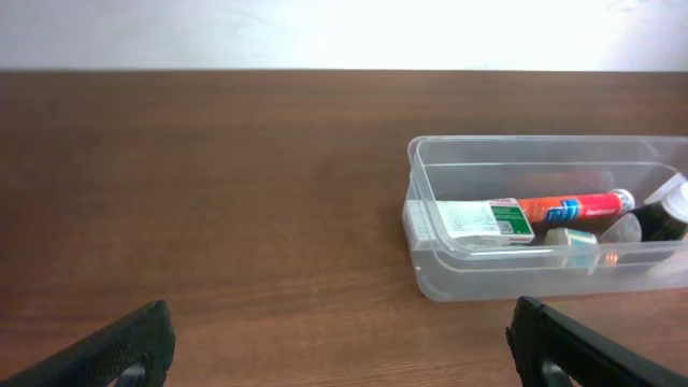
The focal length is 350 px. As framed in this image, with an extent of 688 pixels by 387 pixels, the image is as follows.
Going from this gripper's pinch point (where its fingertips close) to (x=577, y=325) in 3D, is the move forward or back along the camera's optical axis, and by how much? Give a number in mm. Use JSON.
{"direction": "back", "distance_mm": 20}

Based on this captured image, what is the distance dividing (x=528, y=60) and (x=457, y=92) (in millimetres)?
175

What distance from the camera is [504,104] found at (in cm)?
56.5

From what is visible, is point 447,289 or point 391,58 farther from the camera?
point 391,58

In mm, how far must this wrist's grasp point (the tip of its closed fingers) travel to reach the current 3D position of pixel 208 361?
230

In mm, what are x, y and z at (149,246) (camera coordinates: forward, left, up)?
(338, 190, -51)

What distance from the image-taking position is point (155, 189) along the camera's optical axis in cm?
38.6

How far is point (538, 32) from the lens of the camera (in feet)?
1.94

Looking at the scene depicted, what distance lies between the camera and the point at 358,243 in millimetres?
361

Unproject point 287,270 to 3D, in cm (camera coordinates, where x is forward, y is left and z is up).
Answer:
(33.4, 5.5, -7.2)

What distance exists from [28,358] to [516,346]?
0.34m

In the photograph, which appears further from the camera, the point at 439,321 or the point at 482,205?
the point at 482,205

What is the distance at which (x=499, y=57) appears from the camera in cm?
61.9

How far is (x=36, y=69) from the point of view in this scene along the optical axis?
0.53 metres

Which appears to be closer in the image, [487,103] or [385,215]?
[385,215]

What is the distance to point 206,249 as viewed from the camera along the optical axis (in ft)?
1.12

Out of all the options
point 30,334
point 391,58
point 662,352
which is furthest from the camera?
point 391,58

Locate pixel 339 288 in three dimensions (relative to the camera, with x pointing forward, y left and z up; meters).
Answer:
(0.325, 0.006, -0.088)

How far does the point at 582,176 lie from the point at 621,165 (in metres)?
0.04

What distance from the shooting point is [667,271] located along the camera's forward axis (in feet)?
1.04

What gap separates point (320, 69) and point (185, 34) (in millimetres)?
213

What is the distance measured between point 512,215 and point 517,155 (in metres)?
0.06

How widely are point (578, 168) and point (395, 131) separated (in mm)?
226

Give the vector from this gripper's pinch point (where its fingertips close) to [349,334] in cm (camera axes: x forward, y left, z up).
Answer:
(20.2, -0.5, -8.6)

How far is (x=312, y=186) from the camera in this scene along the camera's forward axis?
0.41 m

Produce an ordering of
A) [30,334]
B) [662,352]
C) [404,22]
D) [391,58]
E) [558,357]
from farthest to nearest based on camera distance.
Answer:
[391,58], [404,22], [662,352], [30,334], [558,357]

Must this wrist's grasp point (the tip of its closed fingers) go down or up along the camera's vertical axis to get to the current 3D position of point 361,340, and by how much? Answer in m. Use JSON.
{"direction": "down", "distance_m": 0.090}
